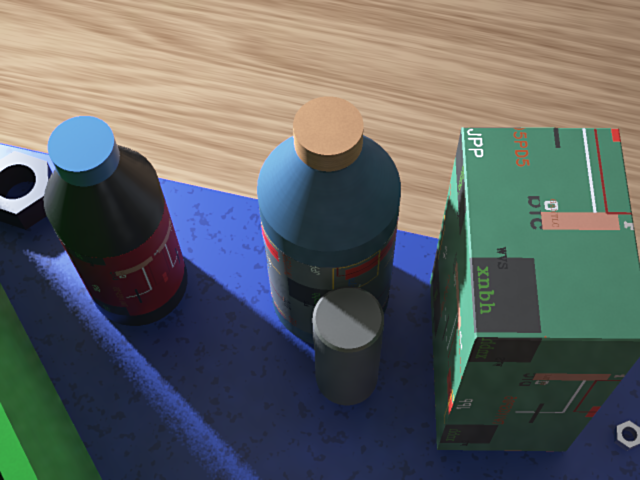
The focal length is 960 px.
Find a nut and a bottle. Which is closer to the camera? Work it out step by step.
Nut: at (620, 438), depth ≈ 50.9 cm
Bottle: at (327, 212), depth ≈ 42.9 cm
Compare the depths: 42.9 < 50.9
Answer: bottle
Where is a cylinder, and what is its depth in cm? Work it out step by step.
Position in the image: (347, 344)
Opposite edges: (314, 345), (381, 345)
Size in pixels = 381 - 314 = 67 px
Real size ≈ 3.3 cm
Depth = focal length * real size / size in pixels = 960 * 3.3 / 67 = 47.3 cm
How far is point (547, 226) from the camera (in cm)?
39.6
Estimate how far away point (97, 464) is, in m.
0.51
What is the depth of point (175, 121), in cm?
136.7
